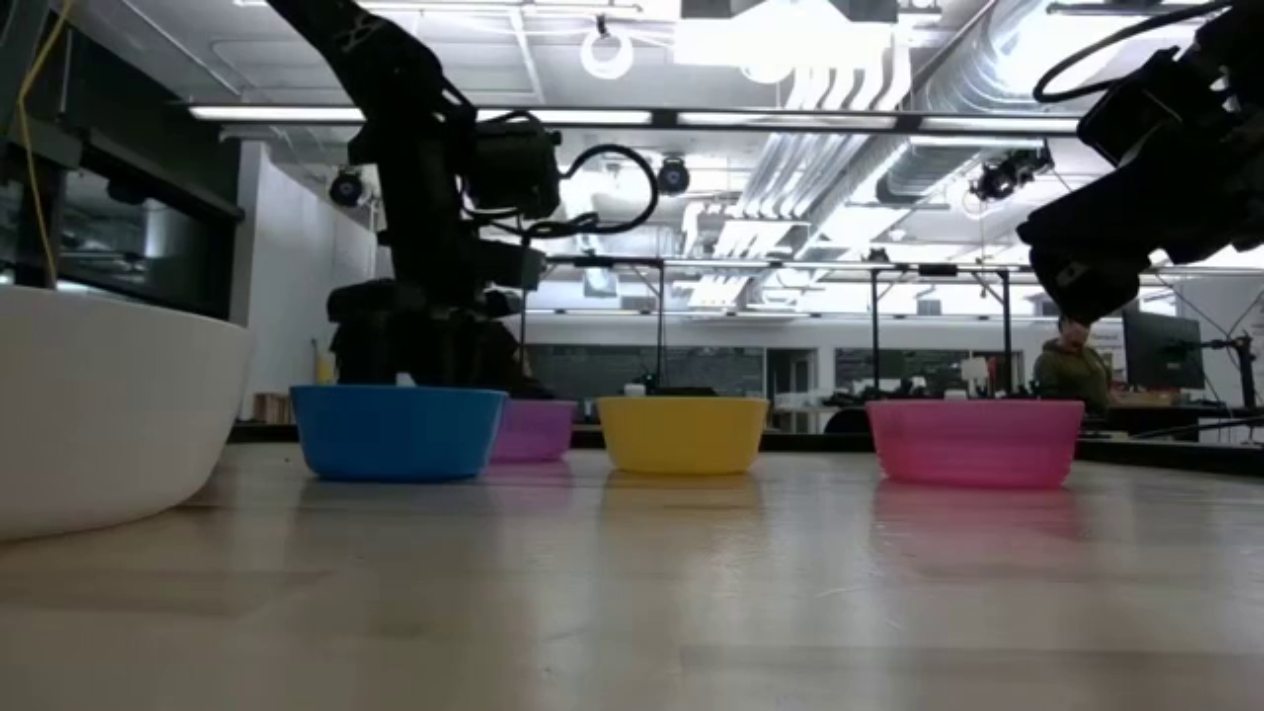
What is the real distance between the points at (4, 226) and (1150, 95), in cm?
69.4
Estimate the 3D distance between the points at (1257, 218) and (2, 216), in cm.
72.1
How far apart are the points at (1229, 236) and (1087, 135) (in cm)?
9.9
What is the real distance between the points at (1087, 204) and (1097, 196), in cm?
0.7
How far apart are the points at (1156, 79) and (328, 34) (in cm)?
52.5
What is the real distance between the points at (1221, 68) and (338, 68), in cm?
53.2
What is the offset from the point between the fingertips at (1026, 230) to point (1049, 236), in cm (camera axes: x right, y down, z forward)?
0.9, 0.4, -0.6
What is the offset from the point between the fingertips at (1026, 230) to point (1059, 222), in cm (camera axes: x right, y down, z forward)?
1.1, -0.2, -1.0
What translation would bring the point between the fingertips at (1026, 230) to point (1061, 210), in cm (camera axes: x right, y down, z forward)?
1.4, -0.9, -0.8
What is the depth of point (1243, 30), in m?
0.364
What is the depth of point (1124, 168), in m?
0.335
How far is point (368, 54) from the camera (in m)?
0.459
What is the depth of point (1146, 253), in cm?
35.4
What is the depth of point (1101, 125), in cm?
38.9
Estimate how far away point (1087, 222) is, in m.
0.333
